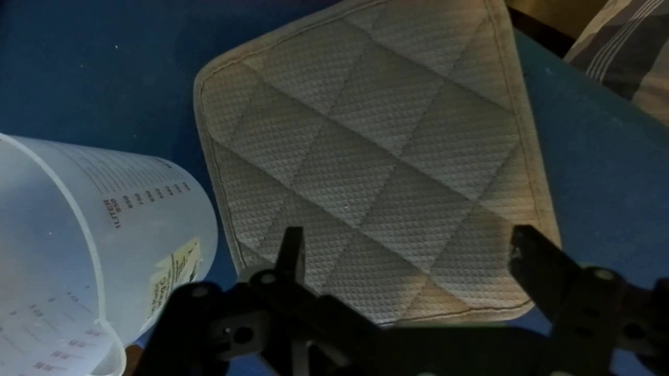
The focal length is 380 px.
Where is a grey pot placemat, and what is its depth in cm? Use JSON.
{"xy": [366, 162], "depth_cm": 24.9}
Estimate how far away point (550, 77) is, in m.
0.222
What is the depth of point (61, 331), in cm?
24.1
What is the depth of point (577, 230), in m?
0.229
